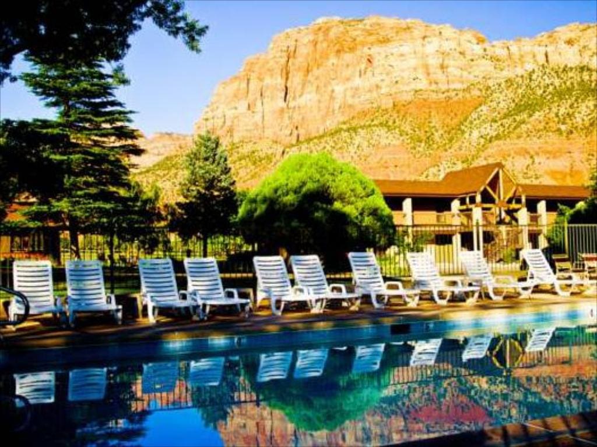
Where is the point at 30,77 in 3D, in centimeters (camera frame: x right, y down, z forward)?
(-1018, -554, 2655)

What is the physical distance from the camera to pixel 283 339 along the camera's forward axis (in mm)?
9688

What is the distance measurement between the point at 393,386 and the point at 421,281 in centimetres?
610

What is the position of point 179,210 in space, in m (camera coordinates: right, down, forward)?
(-6.70, -0.74, 39.53)

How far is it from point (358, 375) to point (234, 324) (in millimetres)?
2830

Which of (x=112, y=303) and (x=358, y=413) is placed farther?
(x=112, y=303)

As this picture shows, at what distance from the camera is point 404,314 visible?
11.1 m

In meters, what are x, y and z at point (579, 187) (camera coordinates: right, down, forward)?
(21.26, -2.76, 53.03)

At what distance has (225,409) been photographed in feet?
19.7

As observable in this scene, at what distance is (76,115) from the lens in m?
26.5

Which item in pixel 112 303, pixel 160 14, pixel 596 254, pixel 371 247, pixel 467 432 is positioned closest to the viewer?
pixel 467 432

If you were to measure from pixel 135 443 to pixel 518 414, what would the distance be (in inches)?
117

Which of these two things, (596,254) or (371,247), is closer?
(371,247)

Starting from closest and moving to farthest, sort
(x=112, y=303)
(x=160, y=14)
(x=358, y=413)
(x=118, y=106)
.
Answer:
1. (x=358, y=413)
2. (x=112, y=303)
3. (x=160, y=14)
4. (x=118, y=106)

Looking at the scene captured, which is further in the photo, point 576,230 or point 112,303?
point 576,230

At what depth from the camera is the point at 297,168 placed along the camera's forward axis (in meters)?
17.2

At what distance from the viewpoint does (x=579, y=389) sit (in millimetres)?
6469

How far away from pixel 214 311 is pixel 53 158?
50.2ft

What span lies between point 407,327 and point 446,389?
4.11 meters

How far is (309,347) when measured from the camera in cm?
970

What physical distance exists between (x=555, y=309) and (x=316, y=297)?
165 inches

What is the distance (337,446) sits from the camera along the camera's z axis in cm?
475

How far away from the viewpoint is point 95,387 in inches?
278
